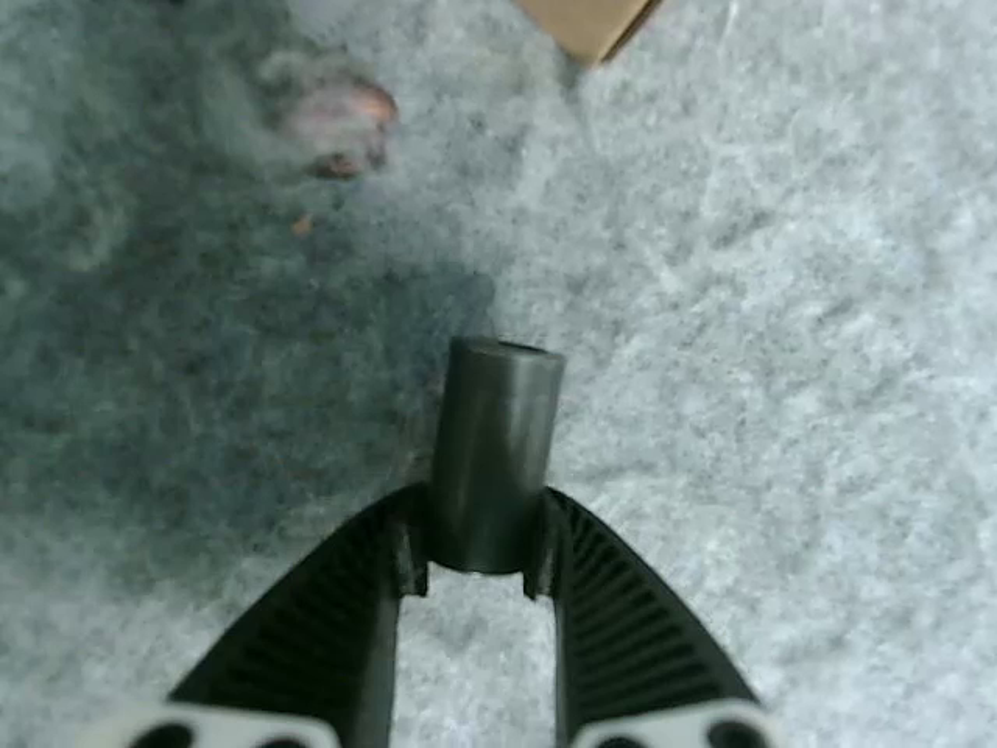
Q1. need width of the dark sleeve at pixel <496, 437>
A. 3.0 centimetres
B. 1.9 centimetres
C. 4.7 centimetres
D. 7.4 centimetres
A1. B.

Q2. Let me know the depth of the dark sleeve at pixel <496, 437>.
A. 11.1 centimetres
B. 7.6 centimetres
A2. A.

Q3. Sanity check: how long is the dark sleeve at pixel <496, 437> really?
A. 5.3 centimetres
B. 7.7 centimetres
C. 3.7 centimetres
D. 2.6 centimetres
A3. C.

